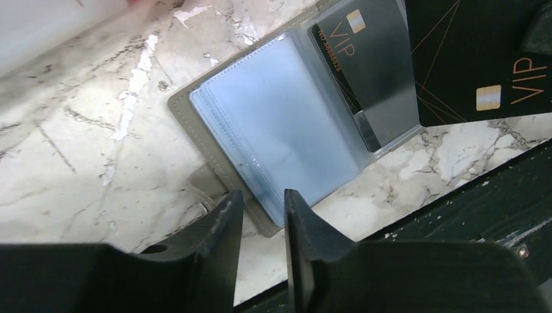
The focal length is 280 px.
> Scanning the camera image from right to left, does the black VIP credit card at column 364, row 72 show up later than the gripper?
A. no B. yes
A
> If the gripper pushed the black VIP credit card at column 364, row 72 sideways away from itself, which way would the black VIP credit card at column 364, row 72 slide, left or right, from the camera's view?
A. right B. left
A
